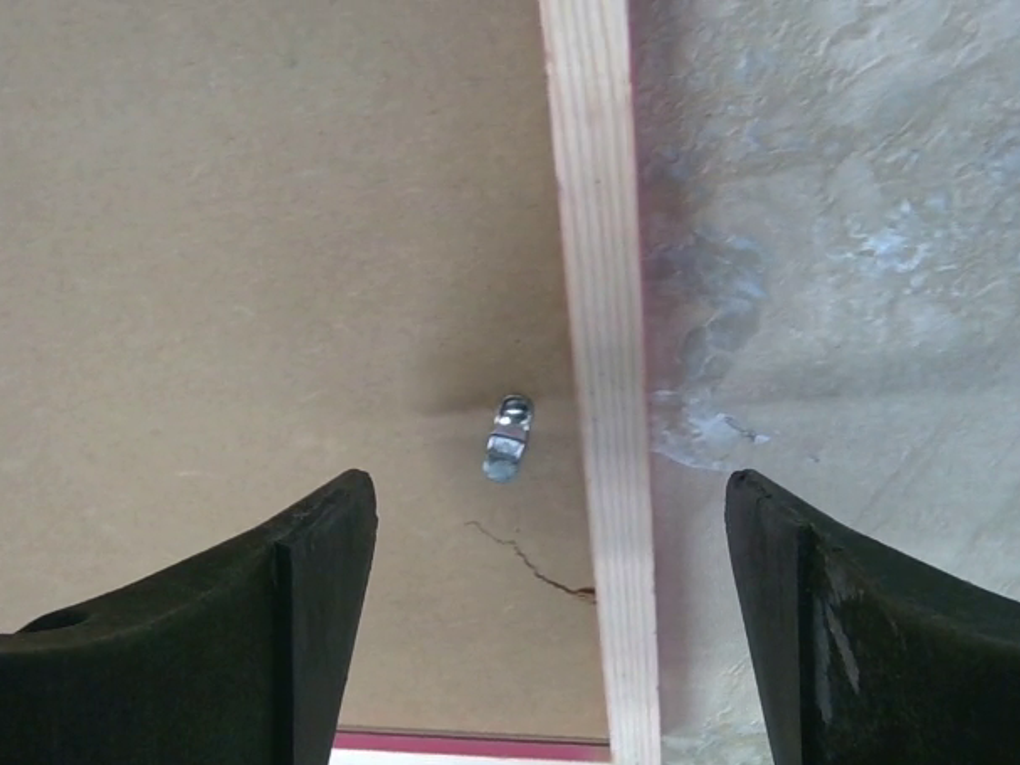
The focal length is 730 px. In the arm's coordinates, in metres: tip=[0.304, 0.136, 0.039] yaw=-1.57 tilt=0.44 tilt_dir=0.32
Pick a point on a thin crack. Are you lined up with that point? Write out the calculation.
Thin crack: pixel (538, 567)
Spot straight below the gripper: (565, 433)
Gap right in the picture ~ -0.007 m
Gap up in the picture ~ -0.041 m
Picture right, in the arm's axes = (cos(yaw), sin(yaw)) = (cos(-1.57), sin(-1.57)) = (0.001, -1.000)
Picture up, in the arm's axes = (-sin(yaw), cos(yaw)) = (1.000, 0.001)
Move = gap right * picture right + gap up * picture up = -0.007 * (0.001, -1.000) + (-0.041) * (1.000, 0.001) = (-0.041, 0.007) m
Target = tip + move = (0.304, 0.136) + (-0.041, 0.007) = (0.263, 0.143) m
Length of the move = sqrt((-0.041)**2 + 0.007**2) = 0.042 m
Lined up (within 0.02 m)? 0.042 >= 0.02, so no
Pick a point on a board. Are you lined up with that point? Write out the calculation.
Board: pixel (168, 247)
Spot straight below the gripper: (565, 433)
Gap right in the picture ~ -0.085 m
Gap up in the picture ~ 0.042 m
Picture right, in the arm's axes = (cos(yaw), sin(yaw)) = (cos(-1.57), sin(-1.57)) = (0.001, -1.000)
Picture up, in the arm's axes = (-sin(yaw), cos(yaw)) = (1.000, 0.001)
Move = gap right * picture right + gap up * picture up = -0.085 * (0.001, -1.000) + 0.042 * (1.000, 0.001) = (0.042, 0.085) m
Target = tip + move = (0.304, 0.136) + (0.042, 0.085) = (0.346, 0.221) m
Length of the move = sqrt(0.042**2 + 0.085**2) = 0.095 m
Lined up (within 0.02 m)? 0.095 >= 0.02, so no
